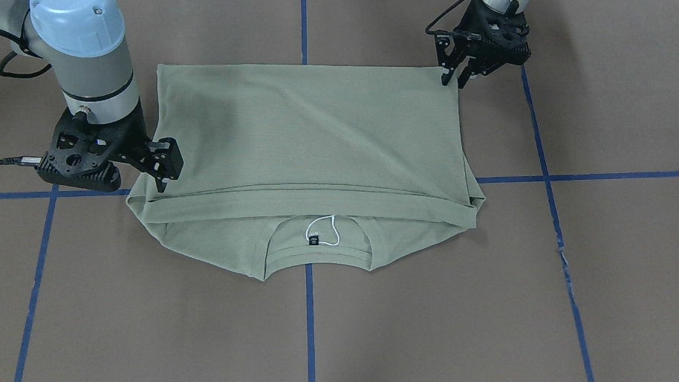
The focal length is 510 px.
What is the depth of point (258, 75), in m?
0.903
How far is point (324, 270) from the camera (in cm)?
78.3
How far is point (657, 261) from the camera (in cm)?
81.1
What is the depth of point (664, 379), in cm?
74.1
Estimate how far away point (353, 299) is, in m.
0.764
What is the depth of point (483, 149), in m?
0.877
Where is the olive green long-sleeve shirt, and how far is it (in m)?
(360, 165), 0.844 m
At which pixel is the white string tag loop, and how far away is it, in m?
(313, 240), 0.790 m
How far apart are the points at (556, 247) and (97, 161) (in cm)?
67.4
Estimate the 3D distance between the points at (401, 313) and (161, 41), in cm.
62.3
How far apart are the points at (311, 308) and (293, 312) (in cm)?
2.8
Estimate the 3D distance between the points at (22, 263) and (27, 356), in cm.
13.2
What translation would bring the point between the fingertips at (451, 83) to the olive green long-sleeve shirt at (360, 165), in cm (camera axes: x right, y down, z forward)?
-16.3, 13.9, -6.3
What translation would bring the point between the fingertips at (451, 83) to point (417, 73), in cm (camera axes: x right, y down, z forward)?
-5.8, -1.9, 1.0
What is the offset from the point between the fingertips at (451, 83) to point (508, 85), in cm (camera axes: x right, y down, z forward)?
10.8, 0.3, 2.1
